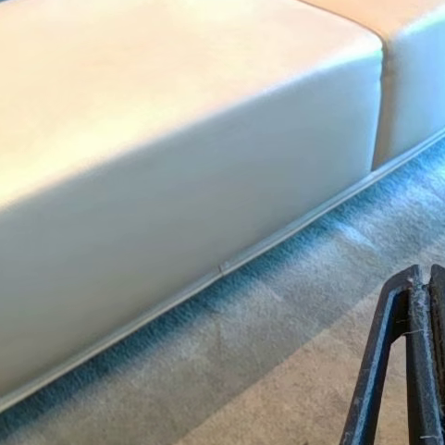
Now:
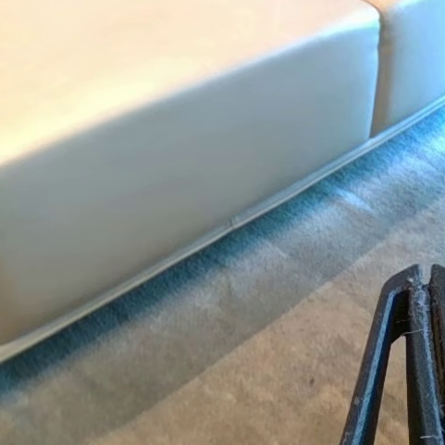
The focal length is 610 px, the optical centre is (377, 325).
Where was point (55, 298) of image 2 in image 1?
[21, 365]
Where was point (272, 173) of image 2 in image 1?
[264, 215]
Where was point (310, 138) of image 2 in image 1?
[306, 176]
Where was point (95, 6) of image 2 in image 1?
[70, 39]
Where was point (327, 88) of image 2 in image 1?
[324, 124]
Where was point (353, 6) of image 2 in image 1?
[355, 34]
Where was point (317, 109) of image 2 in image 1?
[314, 146]
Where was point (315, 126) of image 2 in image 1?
[312, 163]
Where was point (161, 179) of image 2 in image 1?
[139, 233]
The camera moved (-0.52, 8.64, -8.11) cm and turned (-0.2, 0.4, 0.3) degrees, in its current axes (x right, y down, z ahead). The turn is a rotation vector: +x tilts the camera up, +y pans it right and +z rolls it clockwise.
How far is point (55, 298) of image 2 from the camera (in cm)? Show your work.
Match in image 1: (21, 365)
Lens distortion: small
Corrected for the turn = (21, 365) rotated by (0.2, -0.4, -0.3) degrees = (16, 365)
Disparity in y = 365 - 298 = 67 px
Pixels from centre = 365 - 325 = 40 px
Depth = (focal length · move down - pixels from centre · move ahead) / disparity = (610 · 8.64 - 40 · (-8.11)) / 67 = (5270.4 - (-324.4)) / 67 = 5594.8 / 67 = 83.5 cm
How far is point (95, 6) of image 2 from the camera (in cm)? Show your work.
Match in image 1: (70, 39)
Lens distortion: too large to triangulate
Depth by eye ≈ 89.9 cm
